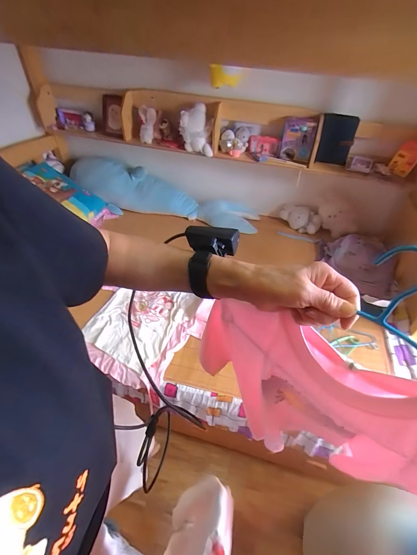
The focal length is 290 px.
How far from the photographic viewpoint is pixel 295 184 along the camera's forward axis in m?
1.579

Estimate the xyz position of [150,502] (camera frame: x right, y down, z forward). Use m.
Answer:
(-0.218, 0.849, 1.107)

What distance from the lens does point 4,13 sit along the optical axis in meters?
0.565

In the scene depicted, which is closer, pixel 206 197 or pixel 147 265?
pixel 147 265

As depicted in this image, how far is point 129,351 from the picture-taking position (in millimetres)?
1098

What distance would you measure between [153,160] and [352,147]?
1148mm

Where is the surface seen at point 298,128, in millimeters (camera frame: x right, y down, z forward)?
(456, -760, 1415)

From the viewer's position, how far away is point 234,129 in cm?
151.1

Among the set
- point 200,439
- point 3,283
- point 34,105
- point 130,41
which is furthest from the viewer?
point 34,105

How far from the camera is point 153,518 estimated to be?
1068 mm

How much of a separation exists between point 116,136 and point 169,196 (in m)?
0.451

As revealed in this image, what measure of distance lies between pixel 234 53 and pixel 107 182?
1262 mm

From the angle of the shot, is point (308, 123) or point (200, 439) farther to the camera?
point (308, 123)

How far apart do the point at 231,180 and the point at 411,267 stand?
1.040 metres

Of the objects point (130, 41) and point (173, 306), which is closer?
point (130, 41)

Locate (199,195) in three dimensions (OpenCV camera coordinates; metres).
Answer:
(-0.053, -0.510, 1.767)

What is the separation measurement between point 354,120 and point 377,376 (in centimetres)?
147.2

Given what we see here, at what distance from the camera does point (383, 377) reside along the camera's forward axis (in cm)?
32.4

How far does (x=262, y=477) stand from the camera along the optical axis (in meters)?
1.120

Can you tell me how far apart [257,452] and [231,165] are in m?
1.410

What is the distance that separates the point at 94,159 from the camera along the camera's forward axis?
178.7cm

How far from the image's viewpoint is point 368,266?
143.5 centimetres

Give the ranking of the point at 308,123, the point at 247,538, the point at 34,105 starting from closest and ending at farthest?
the point at 247,538
the point at 308,123
the point at 34,105
